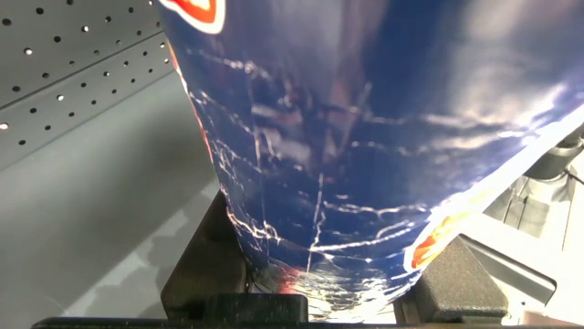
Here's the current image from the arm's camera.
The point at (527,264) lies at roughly 412 mm from the camera.
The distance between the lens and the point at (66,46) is 262 mm.
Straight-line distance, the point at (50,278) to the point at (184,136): 162 mm.
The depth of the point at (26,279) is 211 mm.
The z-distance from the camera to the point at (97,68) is 292 mm.
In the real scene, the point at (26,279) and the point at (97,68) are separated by 195 mm, point to point.
